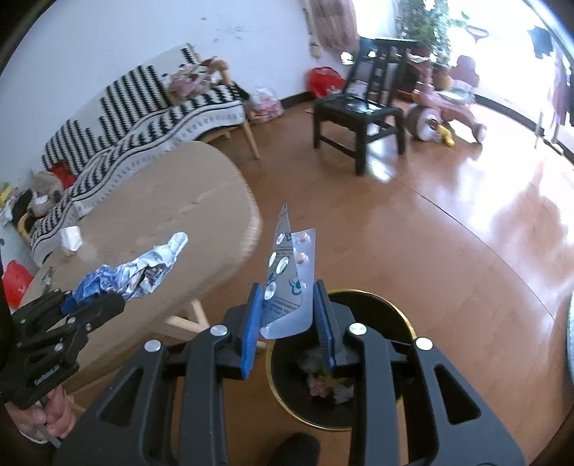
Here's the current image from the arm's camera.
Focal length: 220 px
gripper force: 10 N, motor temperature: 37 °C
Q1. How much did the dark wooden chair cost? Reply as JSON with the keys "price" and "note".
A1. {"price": null, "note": "The photo doesn't show what the chair cost."}

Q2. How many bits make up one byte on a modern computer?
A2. Eight bits

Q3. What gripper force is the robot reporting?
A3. 10 N

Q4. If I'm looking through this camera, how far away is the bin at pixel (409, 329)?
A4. 291 mm from the camera.

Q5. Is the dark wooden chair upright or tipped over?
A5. Upright

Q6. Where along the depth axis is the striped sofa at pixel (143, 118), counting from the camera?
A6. Maybe 1097 mm.

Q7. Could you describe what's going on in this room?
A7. Black and blue grippers are holding up a crumpled shiny piece and a flat patterned piece near a brown table, with a round dark container on the floor below. Behind them are a striped sofa, a dark wooden chair and a pink ride-on toy on a smooth brown floor. Bright light comes in from the far right.

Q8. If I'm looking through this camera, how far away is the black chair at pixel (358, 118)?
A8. 797 mm from the camera.

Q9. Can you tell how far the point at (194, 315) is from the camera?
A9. I'd estimate 430 mm.

